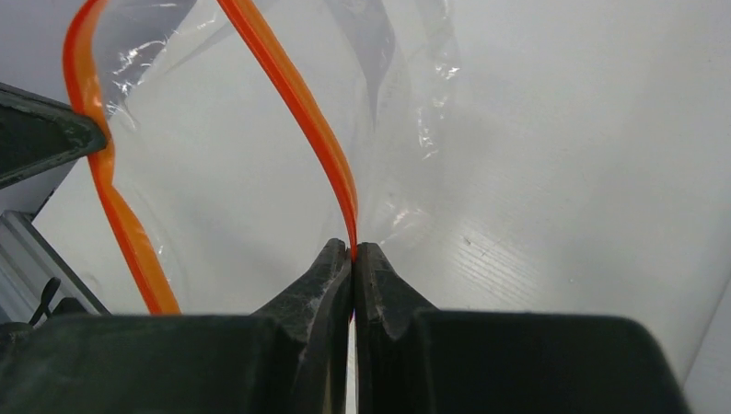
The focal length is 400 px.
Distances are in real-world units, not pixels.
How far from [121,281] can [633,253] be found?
1.791 ft

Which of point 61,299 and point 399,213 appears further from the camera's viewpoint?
point 61,299

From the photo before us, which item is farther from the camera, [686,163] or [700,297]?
[686,163]

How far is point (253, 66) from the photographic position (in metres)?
0.491

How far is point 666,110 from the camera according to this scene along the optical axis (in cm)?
36.2

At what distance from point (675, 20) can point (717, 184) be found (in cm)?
16.6

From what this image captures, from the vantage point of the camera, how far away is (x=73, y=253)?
1.677 ft

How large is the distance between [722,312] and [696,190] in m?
0.100

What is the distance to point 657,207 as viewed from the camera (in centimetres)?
34.4

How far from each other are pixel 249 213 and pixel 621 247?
1.204 feet

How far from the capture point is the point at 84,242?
20.07 inches

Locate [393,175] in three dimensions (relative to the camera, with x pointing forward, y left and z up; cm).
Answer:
(41.7, -2.9, 3.3)

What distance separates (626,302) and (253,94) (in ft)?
1.453

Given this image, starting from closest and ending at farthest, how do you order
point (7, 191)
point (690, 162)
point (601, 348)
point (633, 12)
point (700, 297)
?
1. point (601, 348)
2. point (700, 297)
3. point (690, 162)
4. point (633, 12)
5. point (7, 191)

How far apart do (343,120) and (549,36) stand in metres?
0.232

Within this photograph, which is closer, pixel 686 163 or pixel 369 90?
pixel 686 163

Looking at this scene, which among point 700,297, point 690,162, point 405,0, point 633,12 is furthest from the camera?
point 405,0

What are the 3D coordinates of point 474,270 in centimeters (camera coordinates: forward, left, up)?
(37.2, -10.1, -5.9)

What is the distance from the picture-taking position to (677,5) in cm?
38.4

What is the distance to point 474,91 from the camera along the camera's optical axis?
0.416 metres

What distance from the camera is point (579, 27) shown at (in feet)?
1.326

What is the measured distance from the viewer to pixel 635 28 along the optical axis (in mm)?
388

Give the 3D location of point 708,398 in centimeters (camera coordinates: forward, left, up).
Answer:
(29.8, -25.5, -14.3)
